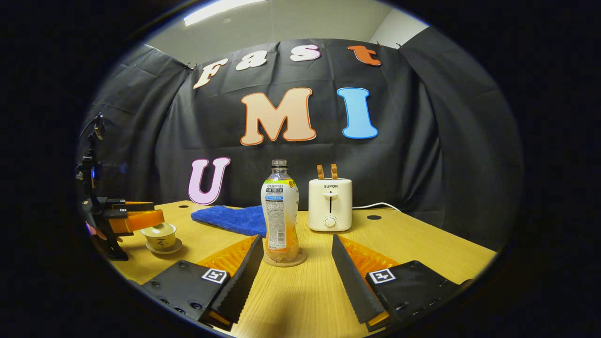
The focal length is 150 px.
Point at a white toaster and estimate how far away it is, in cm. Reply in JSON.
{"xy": [330, 191], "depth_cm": 39.8}
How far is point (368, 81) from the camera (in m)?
0.693
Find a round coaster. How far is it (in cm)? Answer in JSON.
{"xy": [301, 257], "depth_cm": 26.1}
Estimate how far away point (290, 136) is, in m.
0.749
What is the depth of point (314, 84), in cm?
72.5
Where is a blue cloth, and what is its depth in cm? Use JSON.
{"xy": [242, 221], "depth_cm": 43.6}
